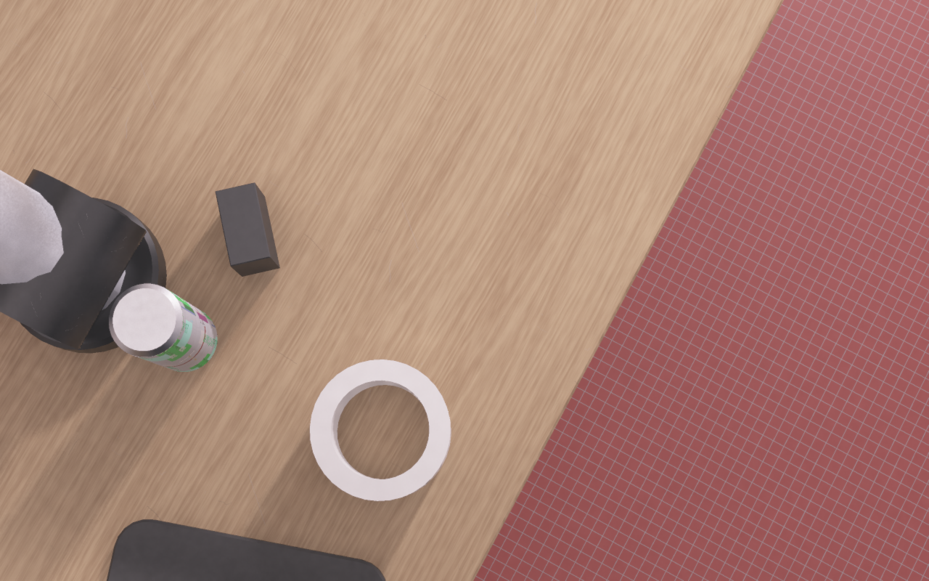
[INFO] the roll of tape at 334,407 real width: 10.7 cm
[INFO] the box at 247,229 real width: 3.7 cm
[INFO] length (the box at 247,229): 7.2 cm
